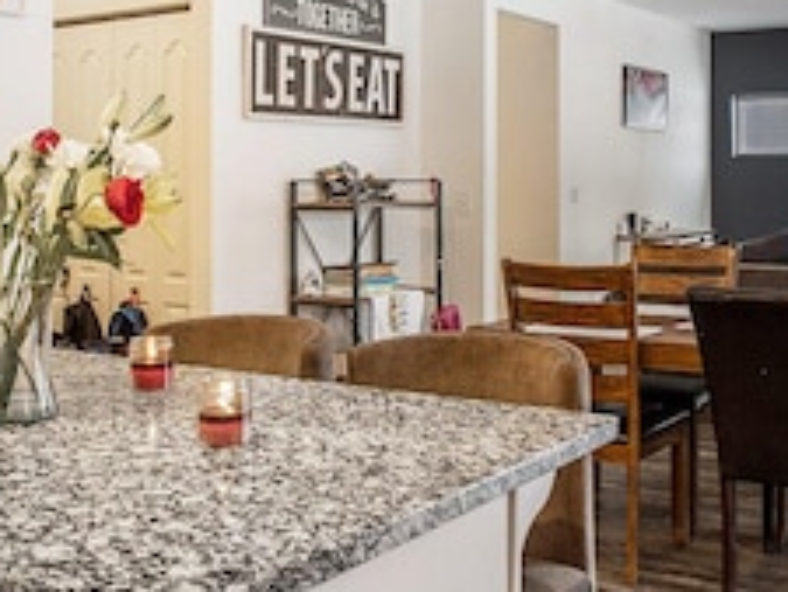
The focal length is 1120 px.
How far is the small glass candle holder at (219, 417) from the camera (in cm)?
152.1
